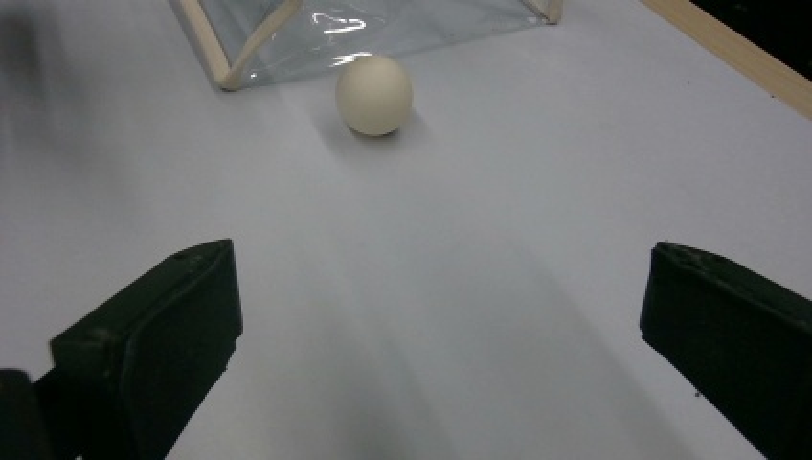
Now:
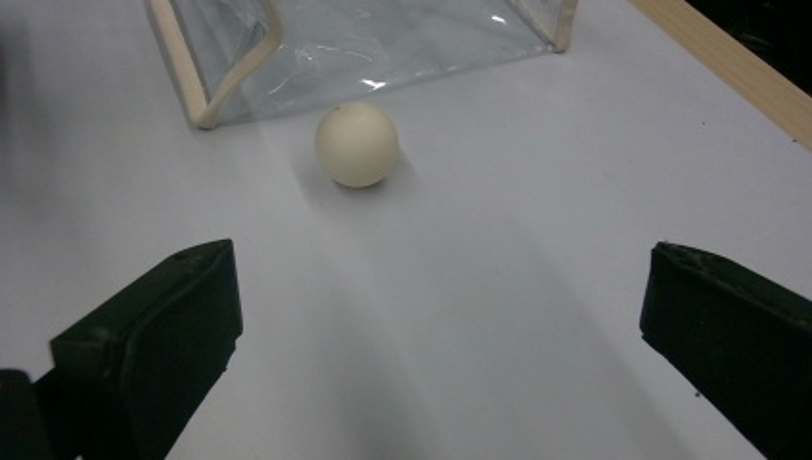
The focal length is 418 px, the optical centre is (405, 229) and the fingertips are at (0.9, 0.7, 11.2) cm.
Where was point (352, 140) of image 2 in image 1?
[371, 87]
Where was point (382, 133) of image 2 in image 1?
[397, 81]
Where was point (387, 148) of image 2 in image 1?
[402, 97]
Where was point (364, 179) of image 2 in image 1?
[381, 127]
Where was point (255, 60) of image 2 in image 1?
[278, 20]
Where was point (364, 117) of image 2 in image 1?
[382, 66]
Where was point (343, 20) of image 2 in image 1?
out of view
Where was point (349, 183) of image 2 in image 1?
[367, 131]
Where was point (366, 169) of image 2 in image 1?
[383, 118]
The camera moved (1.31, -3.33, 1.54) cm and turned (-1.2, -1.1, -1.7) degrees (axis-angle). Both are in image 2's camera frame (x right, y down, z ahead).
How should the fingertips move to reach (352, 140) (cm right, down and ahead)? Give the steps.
Match in image 1: (371, 87)
Lens distortion: small
Without the rotation = (371, 87) rotated by (1.2, 1.1, 1.7) degrees = (383, 77)
Shift in y = 77 − 140 = -63 px
Pixels from centre = 77 − 229 = -152 px
Depth = (focal length × move down − pixels from centre × move ahead) / shift = (418 × (-3.33) − (-152) × 1.54) / (-63) = (-1391.94 − (-234.08)) / (-63) = -1157.86 / (-63) = 18.4 cm
Right of the camera = (x − centre x) × depth / focal length = (352 − 405) × 18.4 / 418 = -2.3 cm
Down from the camera = (y − centre y) × depth / focal length = (140 − 229) × 18.4 / 418 = -3.9 cm
From the fingertips = (right, down, depth) − fingertips = (-2.3, -3.9, 18.4) − (0.9, 0.7, 11.2) = (-3.2, -4.6, 7.2) cm
Would the fingertips close on that exact spot? no
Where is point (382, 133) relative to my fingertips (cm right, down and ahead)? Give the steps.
Match in image 1: (397, 81)
Lens distortion: small
Without the rotation = (397, 81) rotated by (1.2, 1.1, 1.7) degrees = (410, 71)
Shift in y = 71 − 133 = -62 px
Pixels from centre = 71 − 229 = -158 px
Depth = (focal length × move down − pixels from centre × move ahead) / shift = (418 × (-3.33) − (-158) × 1.54) / (-62) = (-1391.94 − (-243.32)) / (-62) = -1148.62 / (-62) = 18.5 cm
Right of the camera = (x − centre x) × depth / focal length = (382 − 405) × 18.5 / 418 = -1.0 cm
Down from the camera = (y − centre y) × depth / focal length = (133 − 229) × 18.5 / 418 = -4.2 cm
From the fingertips = (right, down, depth) − fingertips = (-1.0, -4.2, 18.5) − (0.9, 0.7, 11.2) = (-1.9, -4.9, 7.3) cm
Would the fingertips close on that exact spot? no
